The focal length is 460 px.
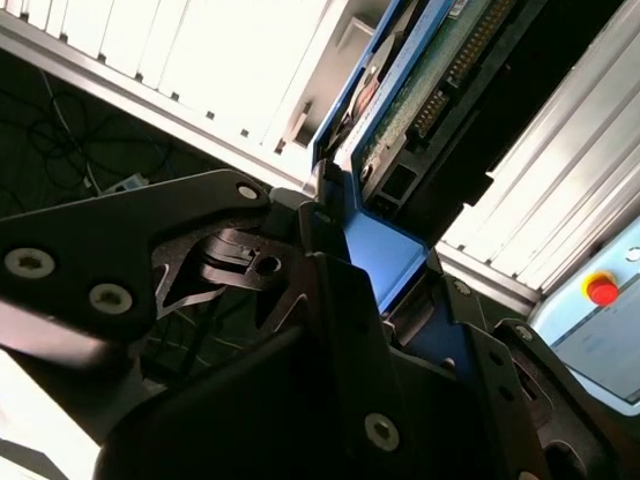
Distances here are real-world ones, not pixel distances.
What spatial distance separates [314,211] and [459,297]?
0.148 ft

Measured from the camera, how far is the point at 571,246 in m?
0.527

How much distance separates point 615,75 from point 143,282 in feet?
1.668

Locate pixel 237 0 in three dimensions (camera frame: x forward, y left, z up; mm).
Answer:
(428, 77, 225)

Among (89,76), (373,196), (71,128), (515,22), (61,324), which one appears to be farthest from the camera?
(71,128)

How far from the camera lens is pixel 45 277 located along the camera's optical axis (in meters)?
0.068

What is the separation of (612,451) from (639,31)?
1.532ft

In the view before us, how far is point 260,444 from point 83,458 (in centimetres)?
2.5

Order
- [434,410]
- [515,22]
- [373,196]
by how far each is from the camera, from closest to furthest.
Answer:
1. [434,410]
2. [515,22]
3. [373,196]

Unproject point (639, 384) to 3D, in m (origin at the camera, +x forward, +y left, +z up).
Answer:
(0.577, -0.413, -0.187)

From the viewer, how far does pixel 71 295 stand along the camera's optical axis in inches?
2.64

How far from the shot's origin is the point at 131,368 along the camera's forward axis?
7.1 centimetres

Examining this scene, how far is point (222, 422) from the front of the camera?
0.210 ft

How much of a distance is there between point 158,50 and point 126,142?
3.344 feet

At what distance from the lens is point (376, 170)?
13.9cm

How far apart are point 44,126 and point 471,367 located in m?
1.575

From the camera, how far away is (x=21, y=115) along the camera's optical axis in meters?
1.354

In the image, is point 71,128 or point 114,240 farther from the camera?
point 71,128

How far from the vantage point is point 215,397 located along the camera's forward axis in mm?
67

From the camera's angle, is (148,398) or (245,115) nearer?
(148,398)

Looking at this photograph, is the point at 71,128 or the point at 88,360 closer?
the point at 88,360

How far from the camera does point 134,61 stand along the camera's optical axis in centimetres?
46.0

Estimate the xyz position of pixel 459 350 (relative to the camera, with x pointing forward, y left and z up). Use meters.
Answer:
(0.101, -0.031, -0.025)
